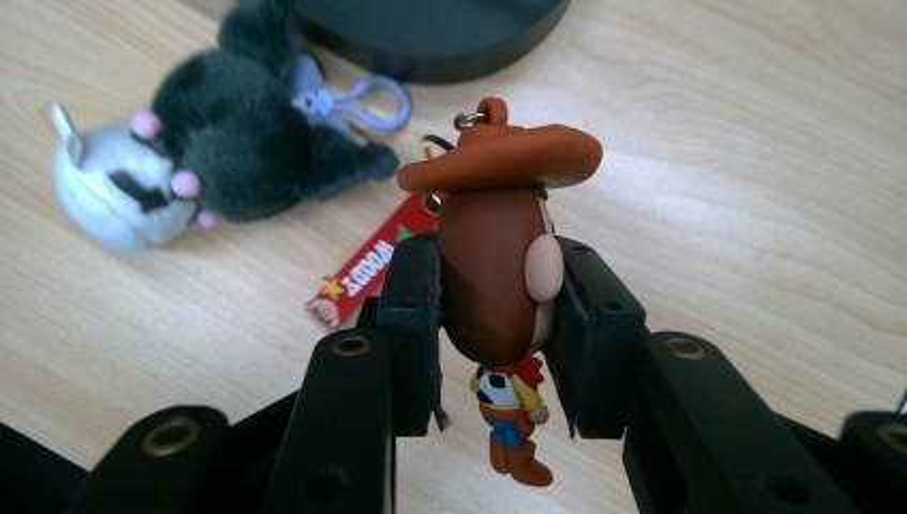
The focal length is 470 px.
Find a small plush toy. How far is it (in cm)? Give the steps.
Pixel: (234, 150)
Edge pixels: (203, 53), (256, 219)
Span in pixels = √((256 - 203)² + (219 - 53)²) = 174 px
Actual span ≈ 6.8 cm
Distance from the camera = focal length × actual span / span in pixels = 470 × 6.8 / 174 = 18.4 cm
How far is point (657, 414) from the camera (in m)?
0.065
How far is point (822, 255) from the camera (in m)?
0.223
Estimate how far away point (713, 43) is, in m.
0.229
